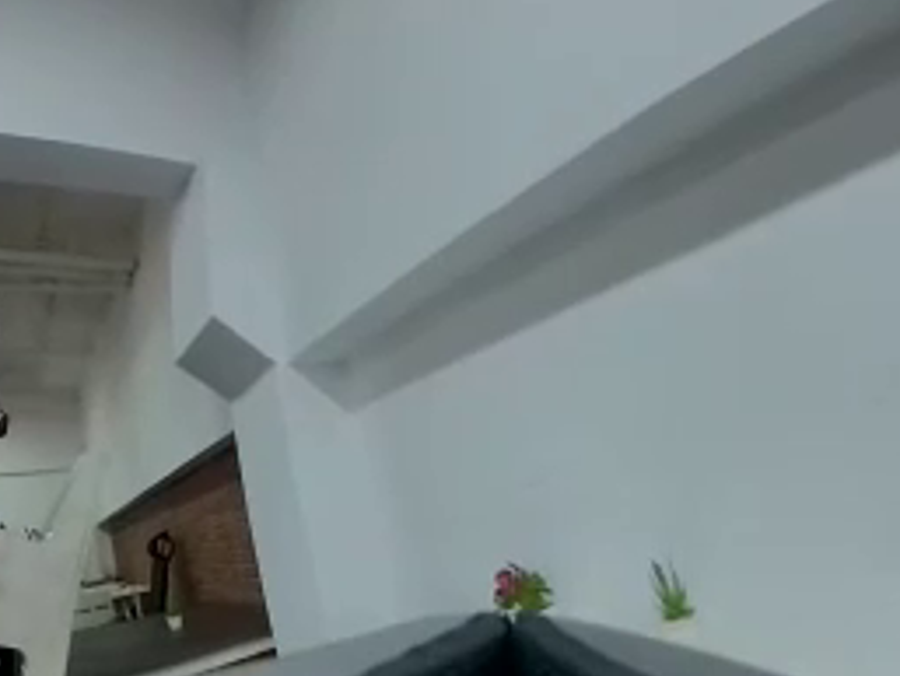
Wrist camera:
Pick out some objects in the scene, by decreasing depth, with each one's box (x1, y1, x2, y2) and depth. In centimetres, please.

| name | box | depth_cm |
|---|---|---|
| green potted plant | [494, 564, 553, 613] | 89.3 |
| green potted plant | [651, 560, 693, 634] | 73.1 |

